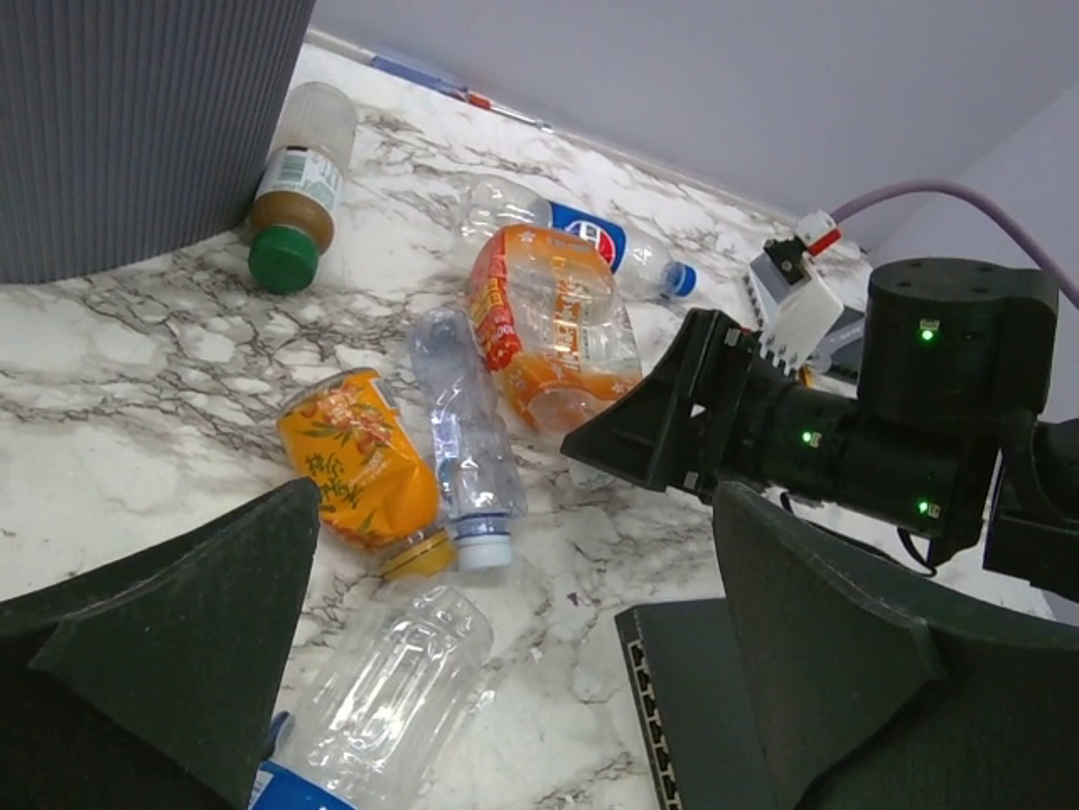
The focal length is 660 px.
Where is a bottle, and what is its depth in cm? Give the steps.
Pixel: (297, 194)
Endpoints: (263, 179), (338, 197)
Apparent size = √((338 - 263)² + (197 - 179)²) = 77 px
Actual size ≈ 4.7 cm
Depth = focal length × actual size / apparent size = 660 × 4.7 / 77 = 40.3 cm
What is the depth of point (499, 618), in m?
0.388
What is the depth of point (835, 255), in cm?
89.1
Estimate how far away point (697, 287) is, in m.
0.678
